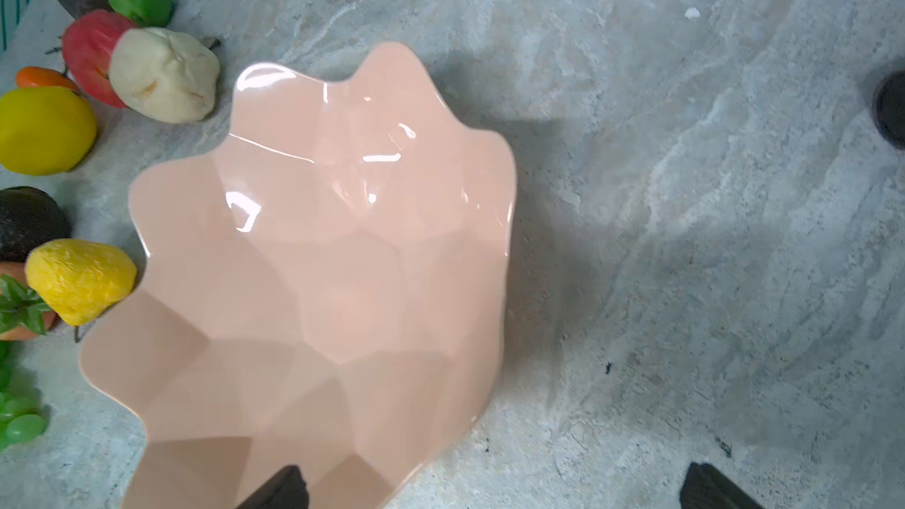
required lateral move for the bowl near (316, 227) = Left
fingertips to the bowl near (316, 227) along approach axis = 184 millimeters
